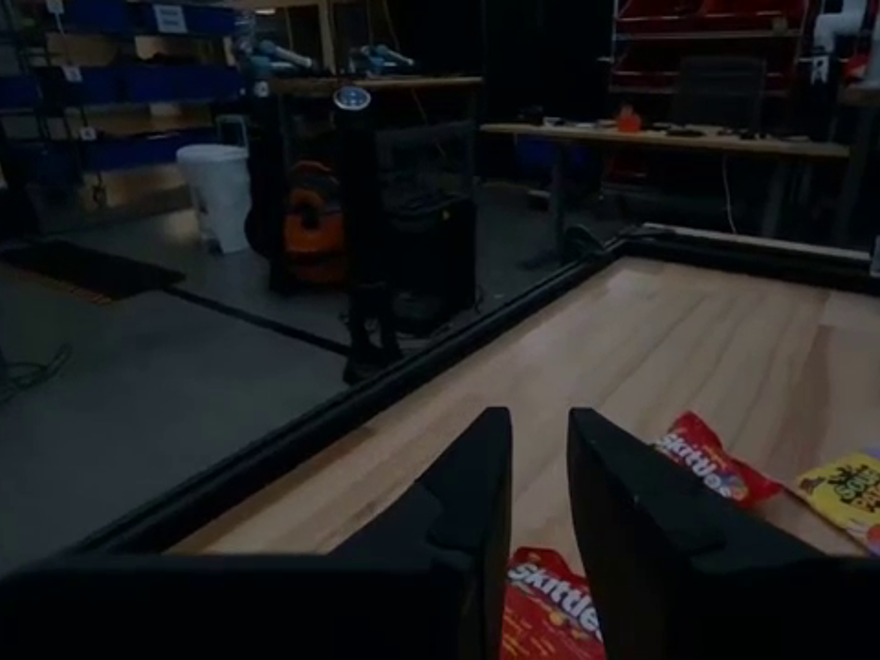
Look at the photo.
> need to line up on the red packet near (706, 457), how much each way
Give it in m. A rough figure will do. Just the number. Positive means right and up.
0.12, -0.13
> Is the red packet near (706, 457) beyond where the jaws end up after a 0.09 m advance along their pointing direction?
Yes
